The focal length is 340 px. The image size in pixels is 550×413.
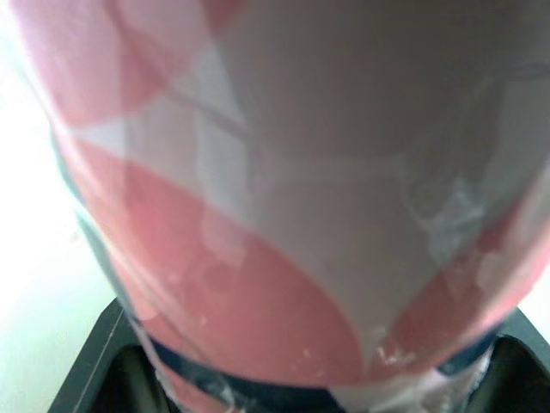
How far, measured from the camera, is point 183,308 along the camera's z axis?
68 mm

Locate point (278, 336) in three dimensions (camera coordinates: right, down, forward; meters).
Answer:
(0.000, 0.031, 0.080)

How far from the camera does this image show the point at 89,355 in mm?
68

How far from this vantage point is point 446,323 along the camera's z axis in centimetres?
6.0

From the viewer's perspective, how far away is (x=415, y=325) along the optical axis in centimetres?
6.1

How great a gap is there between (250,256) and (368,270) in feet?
0.086

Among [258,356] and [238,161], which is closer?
[258,356]

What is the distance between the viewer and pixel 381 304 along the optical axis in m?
0.076

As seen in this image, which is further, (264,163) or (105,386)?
(264,163)

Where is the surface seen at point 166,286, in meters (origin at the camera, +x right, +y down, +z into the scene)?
(-0.020, 0.015, 0.062)

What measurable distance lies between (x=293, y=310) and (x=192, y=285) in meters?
0.031

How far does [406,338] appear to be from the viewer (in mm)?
70

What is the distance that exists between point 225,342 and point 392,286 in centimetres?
4.0

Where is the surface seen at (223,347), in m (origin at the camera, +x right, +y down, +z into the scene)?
(-0.012, 0.033, 0.078)

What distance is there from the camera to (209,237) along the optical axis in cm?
6.7

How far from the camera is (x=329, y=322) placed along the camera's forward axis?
8.1cm

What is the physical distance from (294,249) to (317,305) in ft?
0.060

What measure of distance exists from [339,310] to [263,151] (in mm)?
58

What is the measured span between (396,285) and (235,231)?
3.4 cm

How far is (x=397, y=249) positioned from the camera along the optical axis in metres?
0.075
